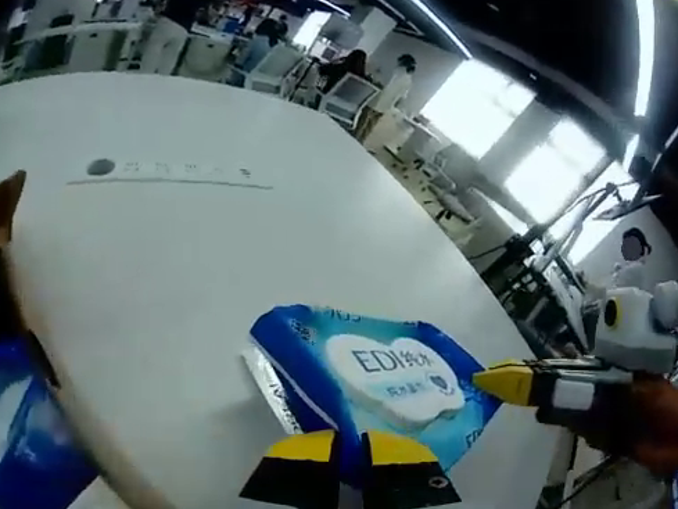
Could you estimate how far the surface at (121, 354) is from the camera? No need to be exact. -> 0.15 metres
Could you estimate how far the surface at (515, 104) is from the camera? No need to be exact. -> 3.26 metres
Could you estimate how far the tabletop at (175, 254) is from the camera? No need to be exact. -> 0.24 metres
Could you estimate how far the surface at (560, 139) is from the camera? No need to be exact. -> 2.89 metres
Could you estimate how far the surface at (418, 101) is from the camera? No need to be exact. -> 4.18 metres
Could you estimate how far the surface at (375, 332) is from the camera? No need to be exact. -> 0.17 metres
